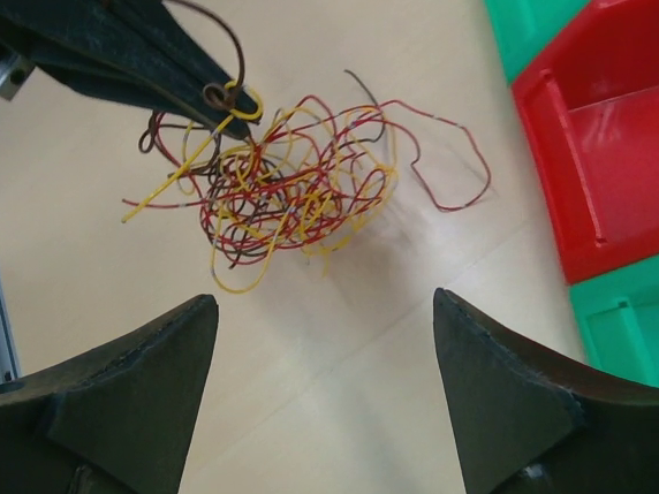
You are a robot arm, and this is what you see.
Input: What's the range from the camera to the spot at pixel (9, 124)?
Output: roughly 49.9 centimeters
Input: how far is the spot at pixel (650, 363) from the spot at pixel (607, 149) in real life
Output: roughly 12.7 centimeters
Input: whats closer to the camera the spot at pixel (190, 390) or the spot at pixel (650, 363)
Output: the spot at pixel (190, 390)
